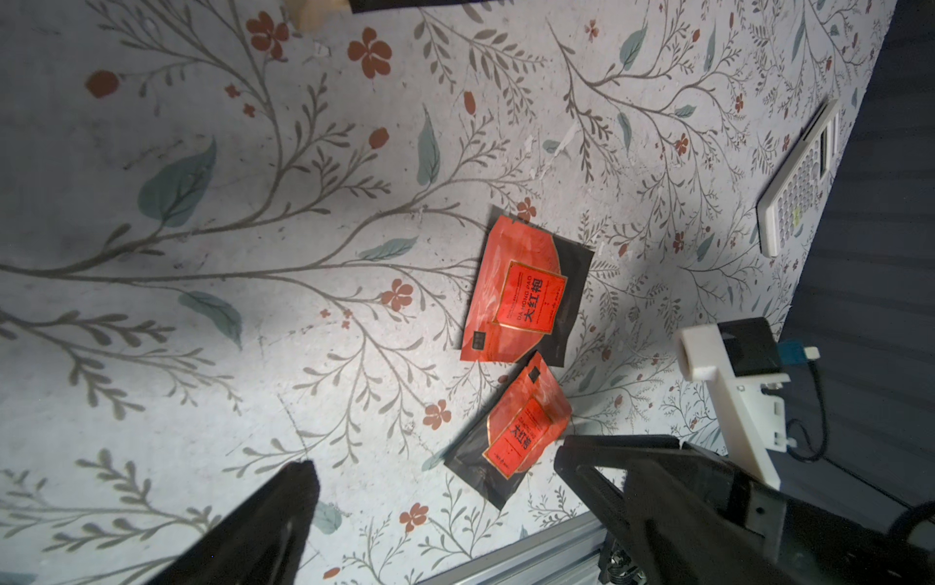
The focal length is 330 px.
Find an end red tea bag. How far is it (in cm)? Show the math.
Position in the image: (501, 447)
Endpoints: (471, 485), (556, 381)
Span in the image = √((556 − 471)² + (485 − 381)²) = 134 px
Physical span ≈ 8.8 cm
Depth = focal length × physical span ÷ span in the image = 330 × 8.8 ÷ 134 = 21.7 cm
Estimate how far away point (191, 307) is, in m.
0.12
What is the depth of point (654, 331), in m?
0.30
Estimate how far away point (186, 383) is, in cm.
12.5
